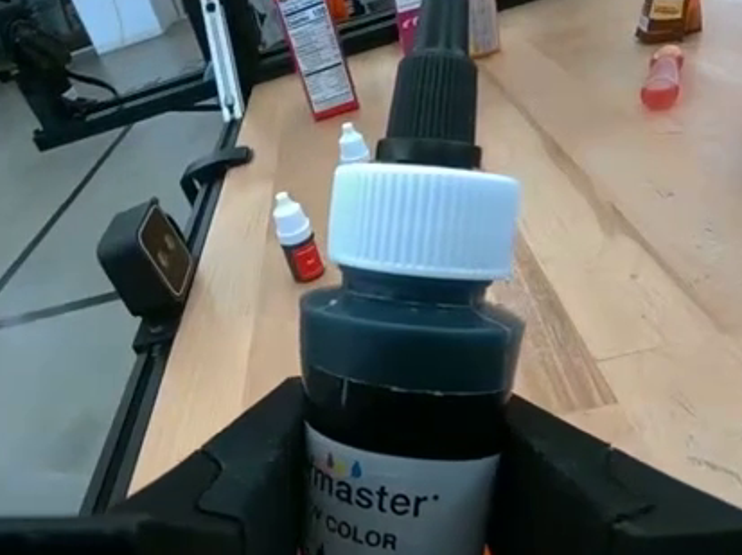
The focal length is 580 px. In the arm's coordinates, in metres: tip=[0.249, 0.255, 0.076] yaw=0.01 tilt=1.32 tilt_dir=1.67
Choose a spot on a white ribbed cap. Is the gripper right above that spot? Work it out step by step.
White ribbed cap: at (424, 223)
Spot straight below the gripper: (381, 399)
Error right in the picture ≈ 0.017 m
Error up in the picture ≈ -0.008 m (measured in the arm's xy plane; from this camera angle, the point appears above the landing spot)
Picture right, in the arm's axes = (cos(yaw), sin(yaw)) = (cos(0.01), sin(0.01)) = (1.000, 0.010)
Picture up, in the arm's axes = (-sin(yaw), cos(yaw)) = (-0.010, 1.000)
Move = error right · picture right + error up · picture up = 0.017 · (1.000, 0.010) + (-0.008) · (-0.010, 1.000) = (0.017, -0.008) m
Goal = tip + move = (0.249, 0.255) + (0.017, -0.008) = (0.266, 0.247) m
Distance to move = √(0.017² + (-0.008)²) = 0.019 m
Lined up (within 0.02 m)? 0.019 < 0.02, so yes
